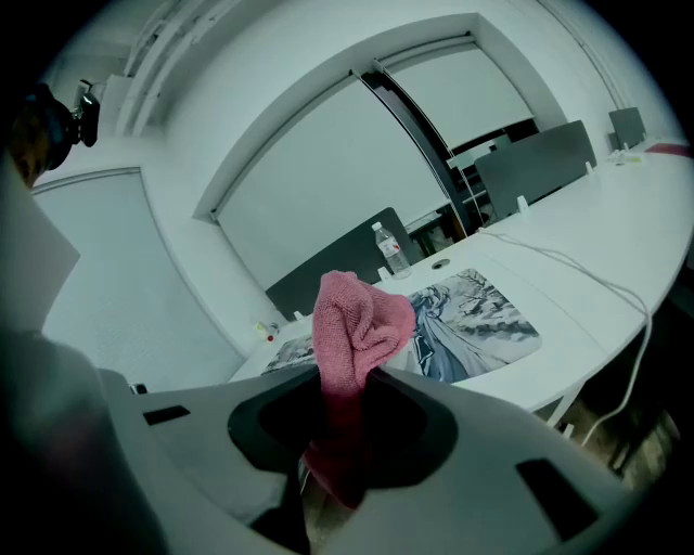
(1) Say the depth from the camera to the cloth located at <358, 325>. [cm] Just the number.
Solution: 9.6
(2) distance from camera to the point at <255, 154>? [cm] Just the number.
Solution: 76.7
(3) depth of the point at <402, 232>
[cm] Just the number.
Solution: 59.3
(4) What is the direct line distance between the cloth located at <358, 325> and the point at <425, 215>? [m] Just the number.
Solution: 0.806
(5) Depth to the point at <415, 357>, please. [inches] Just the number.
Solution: 10.7
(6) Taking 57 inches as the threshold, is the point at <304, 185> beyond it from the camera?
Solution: No.
